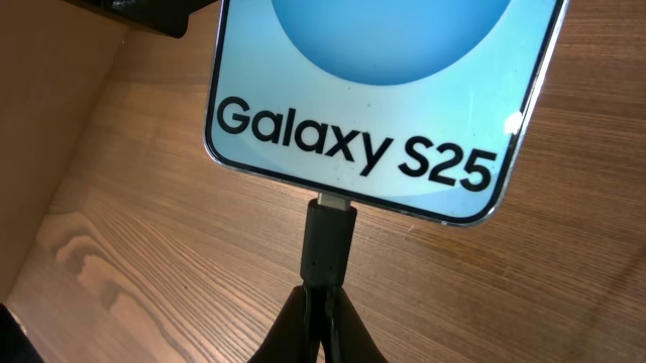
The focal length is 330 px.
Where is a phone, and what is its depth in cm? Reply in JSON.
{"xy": [373, 95], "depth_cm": 7.1}
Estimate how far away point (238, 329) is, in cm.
38.5
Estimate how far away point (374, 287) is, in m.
0.324
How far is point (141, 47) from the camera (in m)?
0.680
